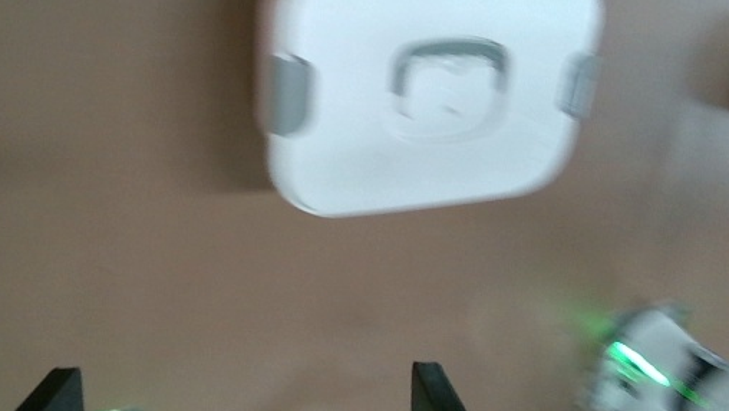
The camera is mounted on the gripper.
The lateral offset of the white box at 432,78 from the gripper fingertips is 0.14 metres right.
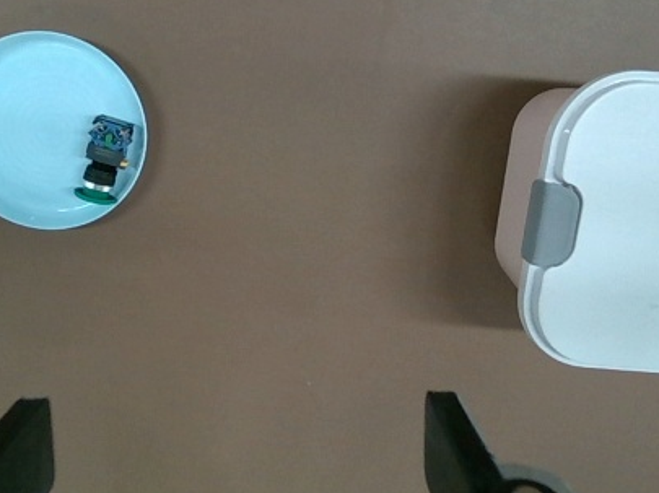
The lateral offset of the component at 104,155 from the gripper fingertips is 0.15 metres left.
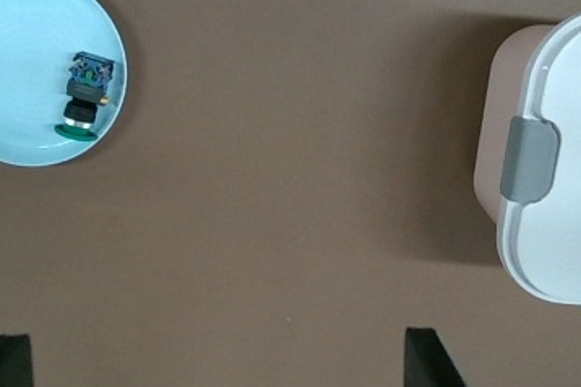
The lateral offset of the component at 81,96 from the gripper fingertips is 0.16 metres left.
